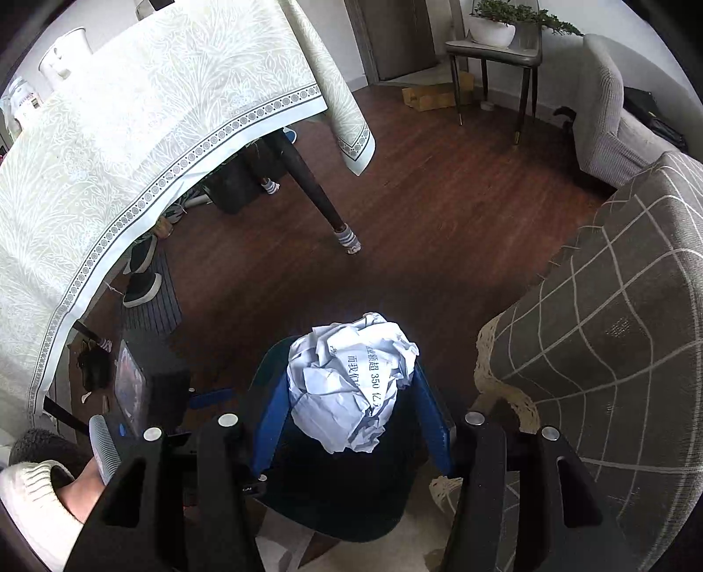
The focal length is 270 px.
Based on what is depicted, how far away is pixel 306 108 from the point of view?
33.1cm

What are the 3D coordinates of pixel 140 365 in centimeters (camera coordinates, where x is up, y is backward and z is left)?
(-4.1, -12.3, 12.7)

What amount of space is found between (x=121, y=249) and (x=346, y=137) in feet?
1.365

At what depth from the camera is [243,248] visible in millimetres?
902

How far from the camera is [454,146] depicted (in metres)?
0.948

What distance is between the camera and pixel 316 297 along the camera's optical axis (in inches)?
28.18

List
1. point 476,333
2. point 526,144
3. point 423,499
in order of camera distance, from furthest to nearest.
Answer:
point 526,144
point 476,333
point 423,499

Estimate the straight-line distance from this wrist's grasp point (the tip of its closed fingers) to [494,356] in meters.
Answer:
0.124

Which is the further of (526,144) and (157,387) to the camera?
(526,144)

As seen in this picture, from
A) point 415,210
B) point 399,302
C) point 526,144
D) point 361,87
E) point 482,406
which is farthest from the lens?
point 361,87

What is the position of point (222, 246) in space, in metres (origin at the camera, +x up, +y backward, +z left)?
(0.192, -0.946, 0.494)

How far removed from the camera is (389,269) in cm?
70.7

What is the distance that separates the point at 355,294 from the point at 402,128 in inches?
36.98

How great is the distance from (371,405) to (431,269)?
2.052 ft

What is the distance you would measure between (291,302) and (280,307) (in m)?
0.031

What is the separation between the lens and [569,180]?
71.9cm

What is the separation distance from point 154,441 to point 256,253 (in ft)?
2.867

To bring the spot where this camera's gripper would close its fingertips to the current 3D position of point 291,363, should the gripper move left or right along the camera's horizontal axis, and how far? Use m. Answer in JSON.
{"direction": "left", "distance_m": 0.026}

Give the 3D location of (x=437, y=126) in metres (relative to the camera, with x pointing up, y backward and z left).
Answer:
(0.818, -1.066, -0.418)

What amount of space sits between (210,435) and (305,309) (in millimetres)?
648

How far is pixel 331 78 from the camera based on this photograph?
0.324 metres

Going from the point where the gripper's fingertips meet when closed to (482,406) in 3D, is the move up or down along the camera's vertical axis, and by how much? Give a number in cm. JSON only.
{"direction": "down", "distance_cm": 18.5}

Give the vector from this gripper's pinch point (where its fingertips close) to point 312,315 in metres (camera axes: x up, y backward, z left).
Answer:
(-0.012, -0.561, 0.100)

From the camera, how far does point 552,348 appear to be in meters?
0.120

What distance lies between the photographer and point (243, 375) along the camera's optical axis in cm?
64.5

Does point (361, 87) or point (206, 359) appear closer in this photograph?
point (206, 359)

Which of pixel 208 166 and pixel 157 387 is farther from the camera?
pixel 208 166
